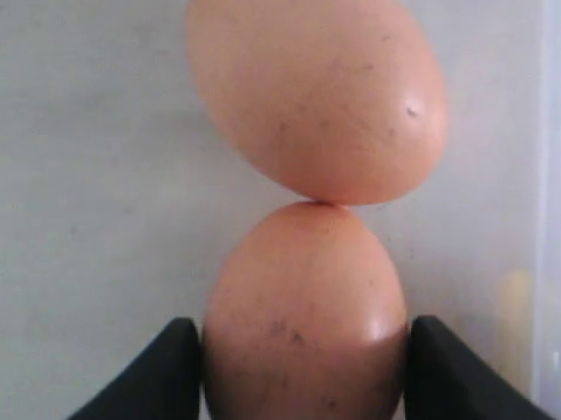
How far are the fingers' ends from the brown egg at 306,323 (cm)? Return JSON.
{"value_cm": 2.6}
